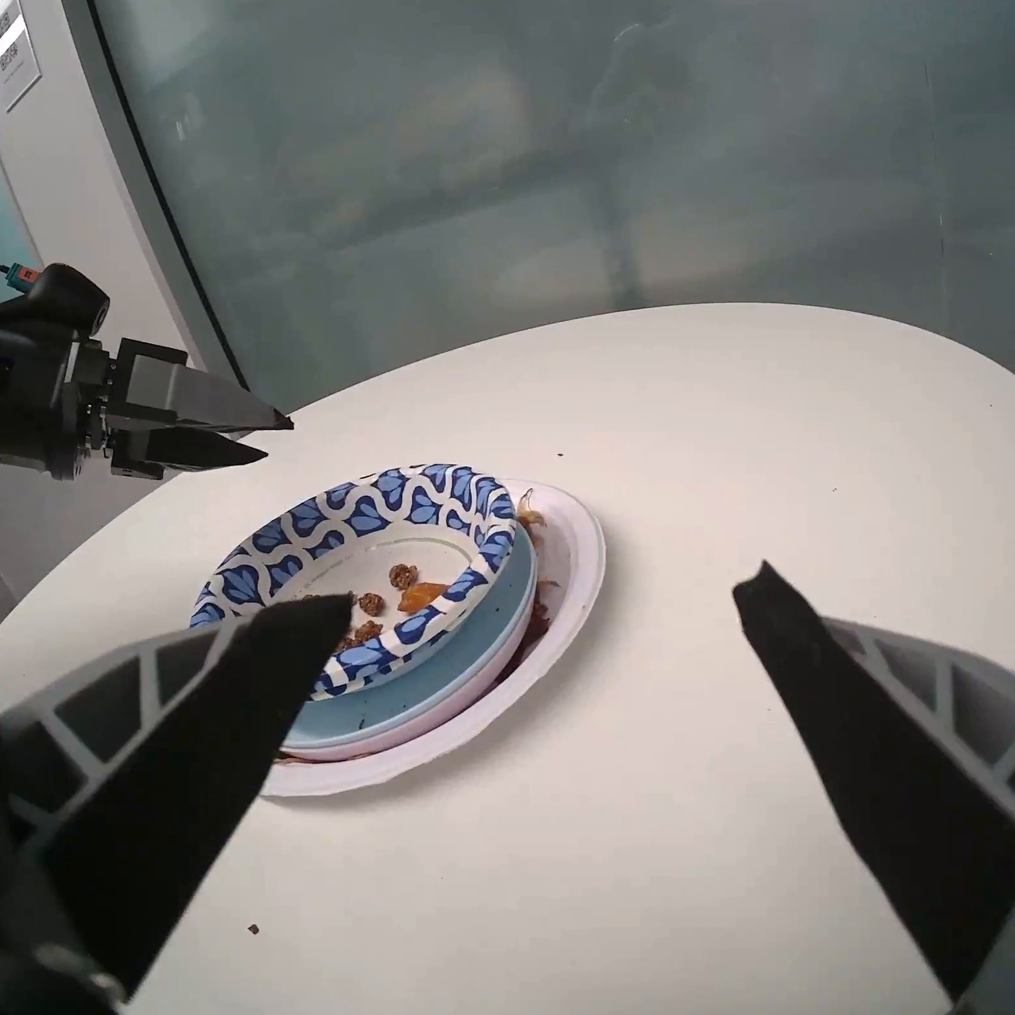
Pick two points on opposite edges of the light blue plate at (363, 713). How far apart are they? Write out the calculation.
Real size ≈ 12.9 cm
Edges: (315, 749), (535, 575)
Size in the image = √((535 - 315)² + (749 - 575)²) = 280 px
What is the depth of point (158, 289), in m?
1.275
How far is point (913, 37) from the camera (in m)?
0.636
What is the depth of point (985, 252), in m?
0.713
